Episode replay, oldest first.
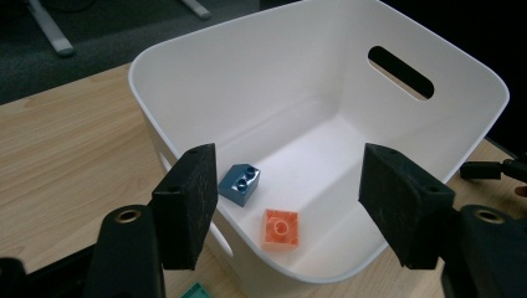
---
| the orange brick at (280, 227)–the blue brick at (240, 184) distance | 6 centimetres |
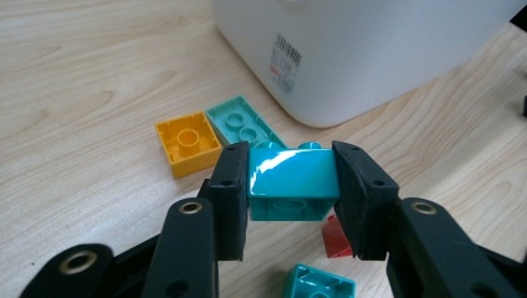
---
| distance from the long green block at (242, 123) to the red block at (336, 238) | 10 centimetres |
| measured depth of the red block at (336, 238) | 16 centimetres |
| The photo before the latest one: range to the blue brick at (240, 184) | 26 centimetres |
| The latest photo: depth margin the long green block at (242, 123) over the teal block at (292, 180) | 10 centimetres |
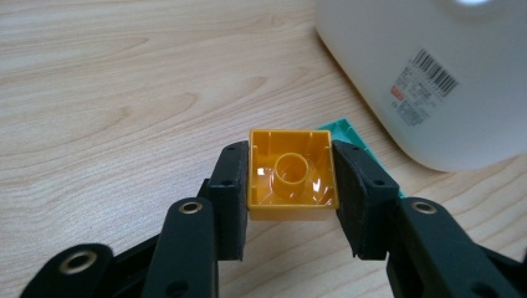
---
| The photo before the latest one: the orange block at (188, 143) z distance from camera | 17 centimetres |
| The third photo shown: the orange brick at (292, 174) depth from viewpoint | 11 centimetres |
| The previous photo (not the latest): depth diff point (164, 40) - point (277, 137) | 5 centimetres |
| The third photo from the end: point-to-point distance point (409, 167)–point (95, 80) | 38 centimetres |
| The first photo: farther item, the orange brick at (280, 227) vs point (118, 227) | The orange brick at (280, 227) |
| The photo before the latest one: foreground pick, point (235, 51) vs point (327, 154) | Point (327, 154) |
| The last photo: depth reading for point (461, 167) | 15 centimetres |
